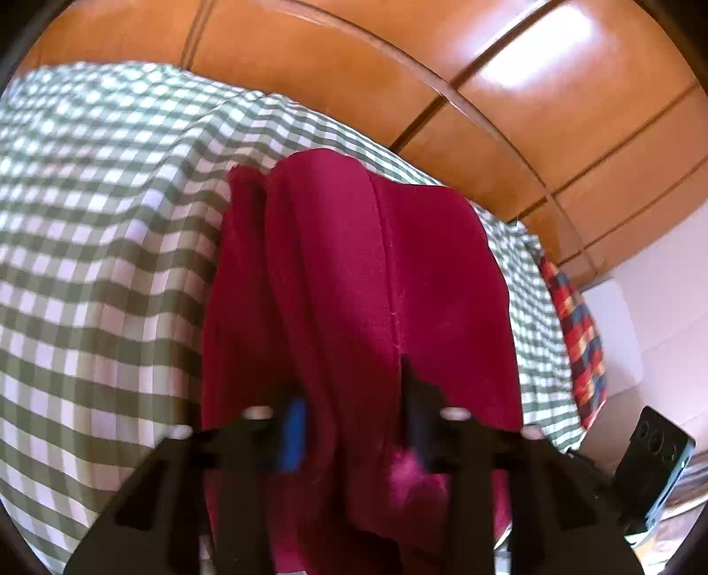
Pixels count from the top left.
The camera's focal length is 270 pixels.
Question: What is the depth separation between the point at 318,104 and the red-and-blue plaid fabric at pixel 575,327, the farther of the two?
Answer: 136 millimetres

Question: What is the depth separation between the point at 322,445 and the point at 197,414, the farther of the two?
Answer: 21 millimetres

Question: What is the depth separation between the point at 252,284 and the point at 549,352, the farther of the two?
Answer: 276 millimetres

Question: Find the depth of the point at 268,456.
Answer: 71 millimetres

Question: Could you work out the distance between the point at 318,104 and the red-and-blue plaid fabric at pixel 575,327?
Answer: 715 millimetres

Question: Say the depth of the point at 485,446.
Answer: 63 millimetres

Question: Straight-line distance, the point at 197,414 to the point at 322,445?
Answer: 72 millimetres

